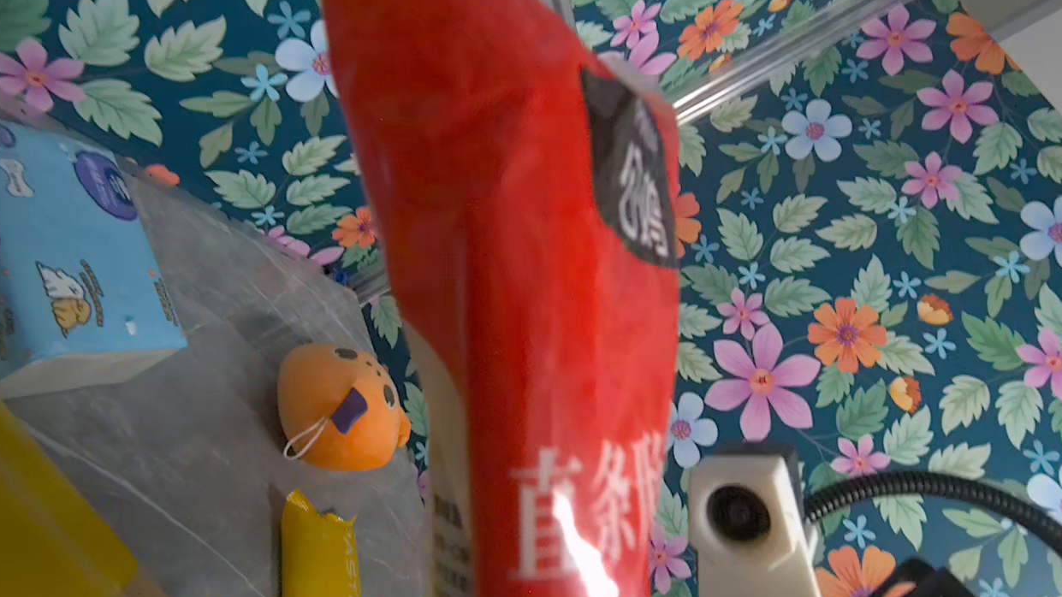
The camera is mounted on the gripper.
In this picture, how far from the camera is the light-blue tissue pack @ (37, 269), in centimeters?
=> The depth is 29.9 cm.
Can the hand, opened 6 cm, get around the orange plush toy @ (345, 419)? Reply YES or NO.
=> NO.
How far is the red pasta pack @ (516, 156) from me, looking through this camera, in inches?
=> Close to 2.4 in.
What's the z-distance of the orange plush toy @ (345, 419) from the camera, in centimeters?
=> Maybe 47.8 cm.
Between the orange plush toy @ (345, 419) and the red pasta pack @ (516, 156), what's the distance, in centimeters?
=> 46.0 cm or so.
